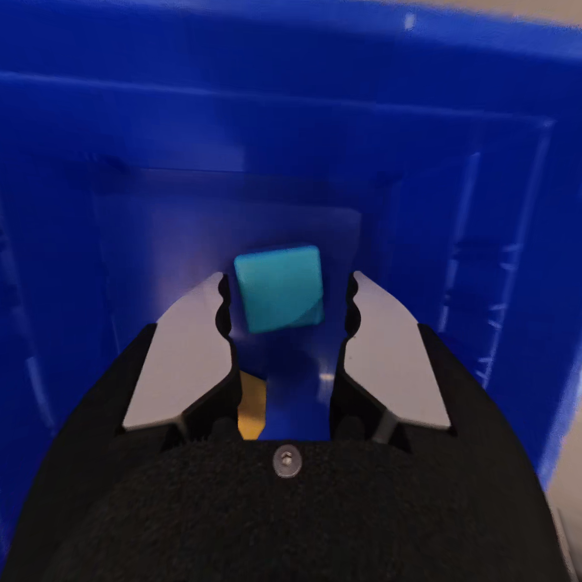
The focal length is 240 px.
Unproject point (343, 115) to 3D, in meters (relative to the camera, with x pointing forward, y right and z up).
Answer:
(0.080, 0.017, 0.058)

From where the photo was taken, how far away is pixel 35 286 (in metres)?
0.109

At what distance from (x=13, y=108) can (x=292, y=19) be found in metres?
0.094

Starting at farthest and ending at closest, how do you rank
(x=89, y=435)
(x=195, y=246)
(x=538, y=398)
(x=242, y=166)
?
(x=195, y=246)
(x=242, y=166)
(x=538, y=398)
(x=89, y=435)

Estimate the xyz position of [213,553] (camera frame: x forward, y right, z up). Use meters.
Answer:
(0.038, -0.012, -0.041)

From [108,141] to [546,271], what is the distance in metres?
0.174

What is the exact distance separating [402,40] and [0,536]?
215mm

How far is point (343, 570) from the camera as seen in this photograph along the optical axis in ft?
0.121

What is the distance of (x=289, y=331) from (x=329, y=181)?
0.102 m

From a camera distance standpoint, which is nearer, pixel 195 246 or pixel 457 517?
pixel 457 517

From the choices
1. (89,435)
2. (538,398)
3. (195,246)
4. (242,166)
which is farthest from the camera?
(195,246)

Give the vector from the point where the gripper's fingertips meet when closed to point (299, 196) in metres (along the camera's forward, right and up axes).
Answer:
(0.008, 0.007, 0.049)

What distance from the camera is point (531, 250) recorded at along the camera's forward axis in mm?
86

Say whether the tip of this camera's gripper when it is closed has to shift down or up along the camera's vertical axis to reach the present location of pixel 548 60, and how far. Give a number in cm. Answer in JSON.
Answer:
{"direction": "up", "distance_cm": 4.3}

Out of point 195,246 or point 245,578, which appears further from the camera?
point 195,246

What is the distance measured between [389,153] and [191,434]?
131mm

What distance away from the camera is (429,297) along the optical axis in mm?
132

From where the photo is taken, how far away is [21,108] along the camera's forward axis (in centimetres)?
7.9

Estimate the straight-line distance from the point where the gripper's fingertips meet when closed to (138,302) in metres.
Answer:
0.100

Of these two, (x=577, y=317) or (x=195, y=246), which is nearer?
(x=577, y=317)

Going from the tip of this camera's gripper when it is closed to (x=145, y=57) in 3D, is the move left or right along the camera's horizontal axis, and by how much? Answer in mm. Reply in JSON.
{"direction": "left", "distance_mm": 33}

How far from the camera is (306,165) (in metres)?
0.127

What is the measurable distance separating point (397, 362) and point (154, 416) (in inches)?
2.70

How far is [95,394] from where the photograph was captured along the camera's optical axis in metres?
0.065

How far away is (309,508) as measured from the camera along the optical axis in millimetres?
43

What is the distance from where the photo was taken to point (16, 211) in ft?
0.328

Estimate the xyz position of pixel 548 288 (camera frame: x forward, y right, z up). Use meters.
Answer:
(0.082, 0.086, 0.001)
